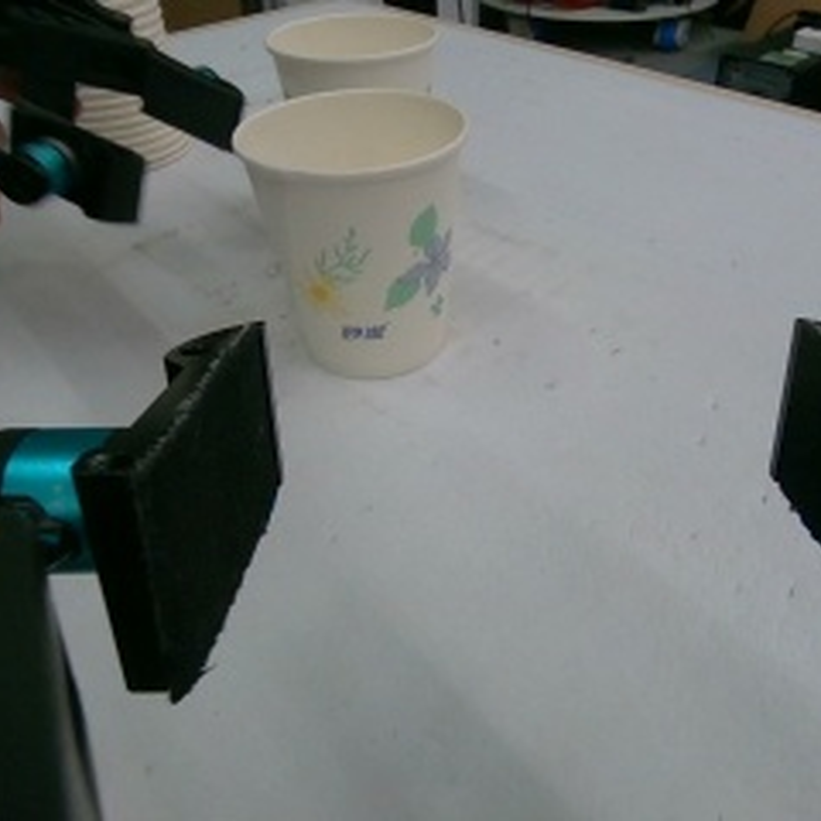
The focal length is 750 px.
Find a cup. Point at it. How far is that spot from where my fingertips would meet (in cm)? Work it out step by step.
Where the fingertips would meet: at (527, 453), depth ≈ 11.2 cm
Cup: at (350, 152), depth ≈ 27.6 cm
Ahead = object depth - fingertip depth = 27.6 - 11.2 = 16.4 cm
Right of the fingertips ≈ -5.3 cm
Down from the fingertips ≈ -10.2 cm
Total distance = sqrt(ahead^2 + right^2 + down^2) = sqrt(16.4^2 + (-5.3)^2 + (-10.2)^2) = 20.0 cm
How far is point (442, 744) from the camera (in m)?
0.166
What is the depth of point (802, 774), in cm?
16.0
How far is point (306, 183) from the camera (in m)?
0.215
